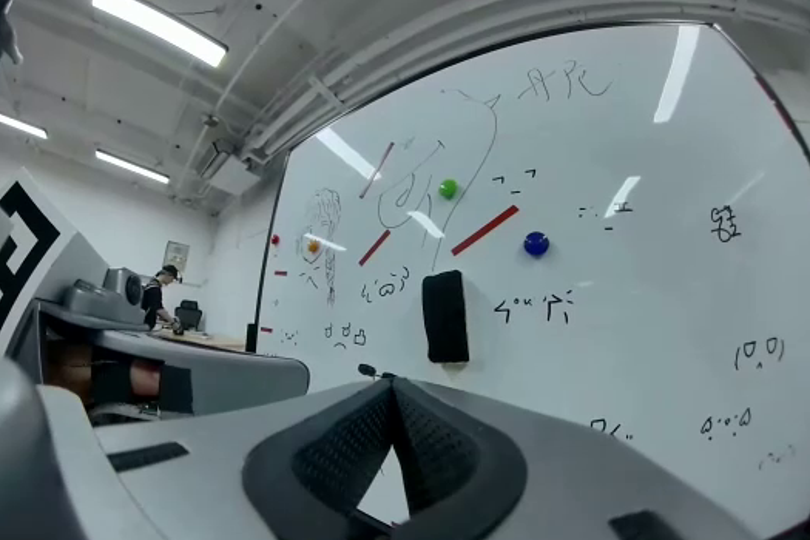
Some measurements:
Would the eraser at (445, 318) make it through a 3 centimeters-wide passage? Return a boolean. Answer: false
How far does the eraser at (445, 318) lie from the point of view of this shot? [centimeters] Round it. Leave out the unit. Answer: 28
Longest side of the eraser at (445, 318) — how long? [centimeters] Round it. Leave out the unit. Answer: 11
